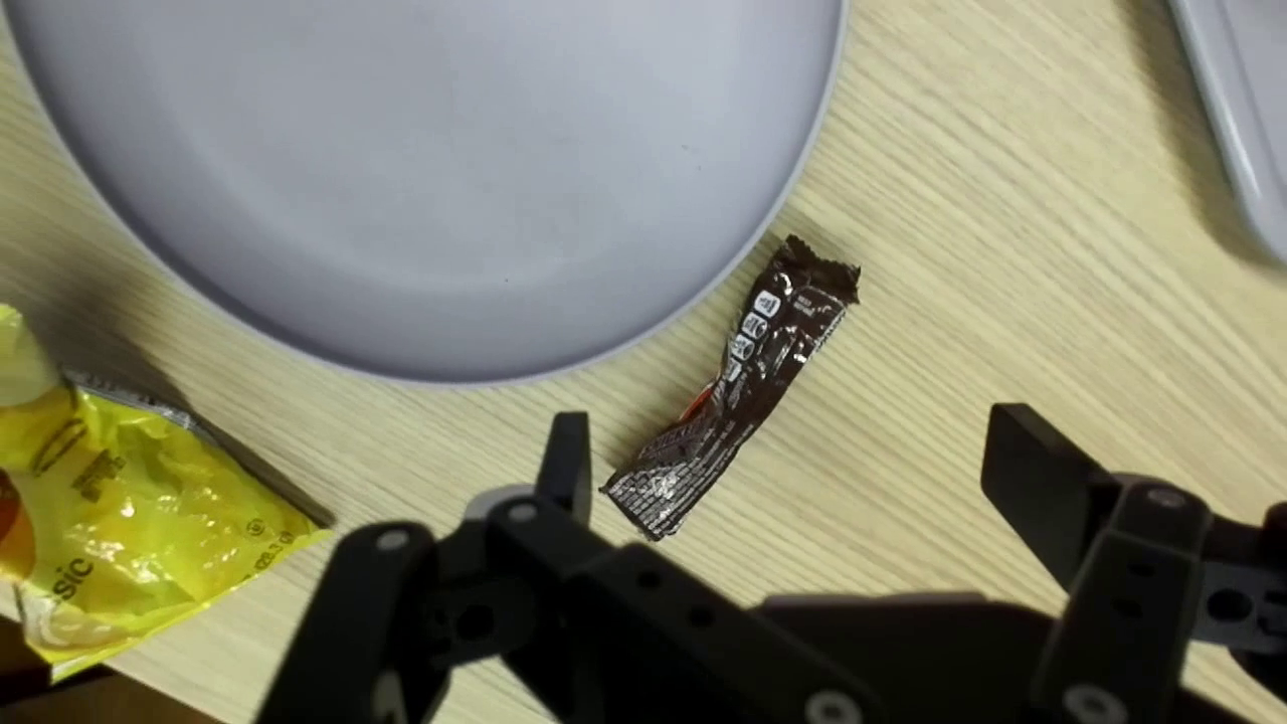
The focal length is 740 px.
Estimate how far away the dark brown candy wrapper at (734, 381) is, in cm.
27.1
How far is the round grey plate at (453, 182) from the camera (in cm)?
25.2
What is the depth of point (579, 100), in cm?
24.8
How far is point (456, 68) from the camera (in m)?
0.247
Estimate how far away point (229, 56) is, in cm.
24.9
